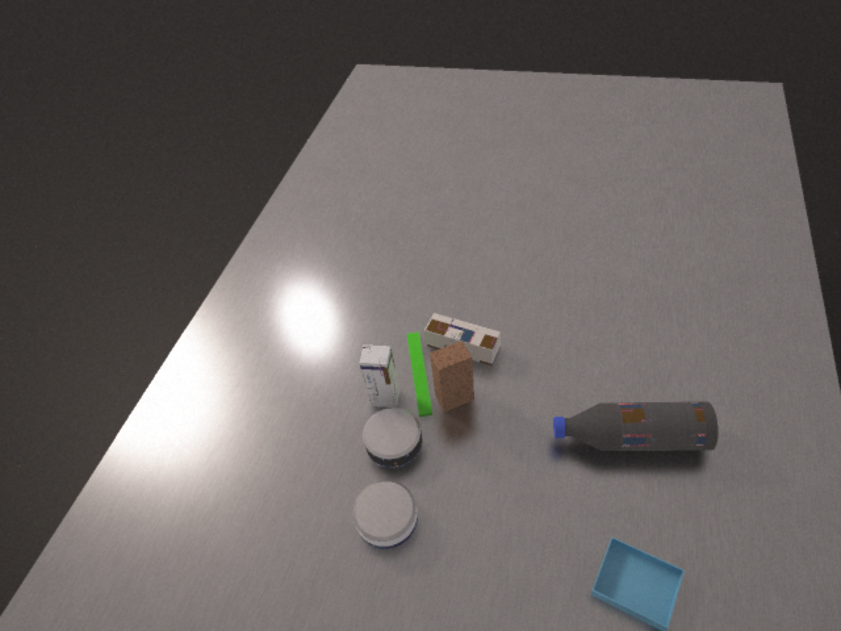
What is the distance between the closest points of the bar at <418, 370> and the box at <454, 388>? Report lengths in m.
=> 0.01 m
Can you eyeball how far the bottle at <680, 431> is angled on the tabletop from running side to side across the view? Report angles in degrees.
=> 2°
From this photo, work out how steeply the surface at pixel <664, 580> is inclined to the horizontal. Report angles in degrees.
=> 0°
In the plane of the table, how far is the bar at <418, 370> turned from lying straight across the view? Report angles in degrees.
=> 83°
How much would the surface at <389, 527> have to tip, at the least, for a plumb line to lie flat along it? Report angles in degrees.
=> 89°
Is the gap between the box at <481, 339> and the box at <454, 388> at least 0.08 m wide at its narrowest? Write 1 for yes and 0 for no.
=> 0
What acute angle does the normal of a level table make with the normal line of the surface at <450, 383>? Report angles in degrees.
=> 90°
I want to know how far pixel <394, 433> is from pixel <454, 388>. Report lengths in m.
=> 0.11 m
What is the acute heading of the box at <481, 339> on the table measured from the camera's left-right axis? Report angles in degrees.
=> 25°
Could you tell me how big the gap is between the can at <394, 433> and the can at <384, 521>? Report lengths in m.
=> 0.03 m
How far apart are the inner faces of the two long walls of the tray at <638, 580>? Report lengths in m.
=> 0.07 m
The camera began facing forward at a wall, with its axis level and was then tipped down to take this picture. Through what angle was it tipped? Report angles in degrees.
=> 49°
